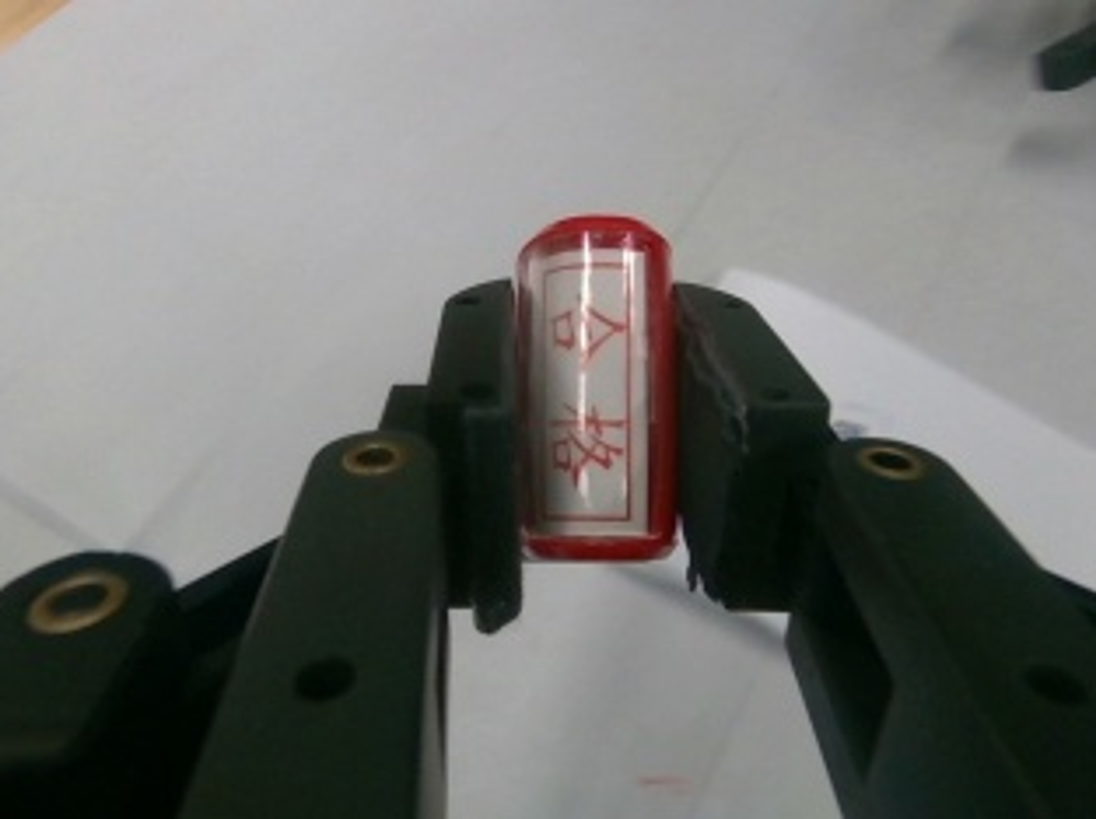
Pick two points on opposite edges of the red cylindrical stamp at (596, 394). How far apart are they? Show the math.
Physical span: about 4.6 cm
Edges: (591, 218), (601, 557)
Span in pixels = sqrt((601 - 591)^2 + (557 - 218)^2) = 339 px
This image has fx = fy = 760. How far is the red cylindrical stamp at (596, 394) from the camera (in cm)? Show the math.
Depth = focal length * physical span / span in pixels = 760 * 4.6 / 339 = 10.3 cm
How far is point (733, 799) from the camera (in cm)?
20.3
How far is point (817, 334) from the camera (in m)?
0.250
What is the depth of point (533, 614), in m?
0.225
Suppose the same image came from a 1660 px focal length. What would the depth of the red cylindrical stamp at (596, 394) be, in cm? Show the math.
Depth = focal length * physical span / span in pixels = 1660 * 4.6 / 339 = 22.5 cm
